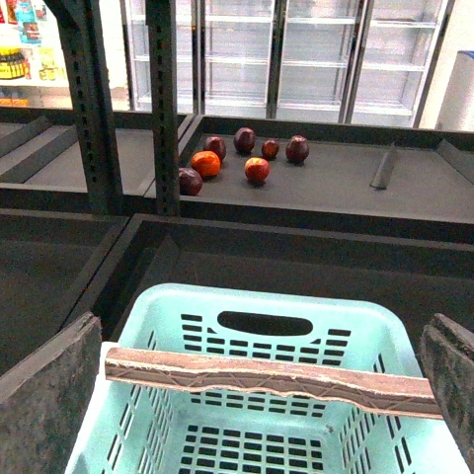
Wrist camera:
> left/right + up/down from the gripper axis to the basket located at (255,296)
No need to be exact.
The sideways and vertical offset from the gripper's axis to the basket located at (255,296) is 3 centimeters right and 21 centimeters down.
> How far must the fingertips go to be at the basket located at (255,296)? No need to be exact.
The separation between the fingertips and the basket located at (255,296) measures 35 centimeters.
